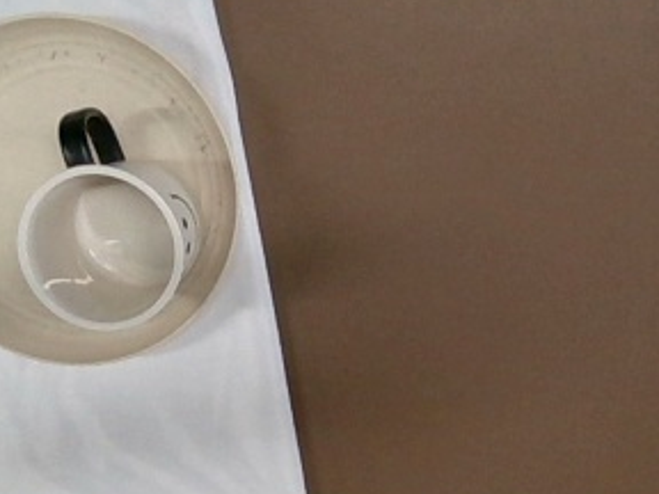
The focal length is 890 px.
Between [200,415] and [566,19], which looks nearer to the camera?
[566,19]

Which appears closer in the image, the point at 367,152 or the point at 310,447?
the point at 367,152

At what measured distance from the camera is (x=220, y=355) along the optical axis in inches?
23.99

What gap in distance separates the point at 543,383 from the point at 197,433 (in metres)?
0.243

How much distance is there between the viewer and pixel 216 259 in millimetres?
590

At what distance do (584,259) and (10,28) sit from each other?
0.395 meters

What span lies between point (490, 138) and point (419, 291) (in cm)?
11.2

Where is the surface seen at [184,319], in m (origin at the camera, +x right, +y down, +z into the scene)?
(-0.096, 0.049, 0.597)

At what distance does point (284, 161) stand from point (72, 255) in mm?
152

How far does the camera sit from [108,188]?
593mm

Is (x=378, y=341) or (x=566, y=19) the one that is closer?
(x=566, y=19)

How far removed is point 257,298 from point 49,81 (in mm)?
192

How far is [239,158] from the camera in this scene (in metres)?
0.582

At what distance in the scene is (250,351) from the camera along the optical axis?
0.607 metres

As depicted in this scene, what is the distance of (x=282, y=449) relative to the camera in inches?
24.32

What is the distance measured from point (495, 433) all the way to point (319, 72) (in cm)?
27.3

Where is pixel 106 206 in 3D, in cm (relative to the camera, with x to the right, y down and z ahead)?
(-14.6, -2.5, 59.5)

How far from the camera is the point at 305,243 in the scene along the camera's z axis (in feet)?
1.961

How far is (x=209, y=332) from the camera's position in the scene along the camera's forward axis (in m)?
0.607

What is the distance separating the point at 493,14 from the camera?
0.561 metres

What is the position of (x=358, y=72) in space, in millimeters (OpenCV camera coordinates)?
(19, -111, 575)
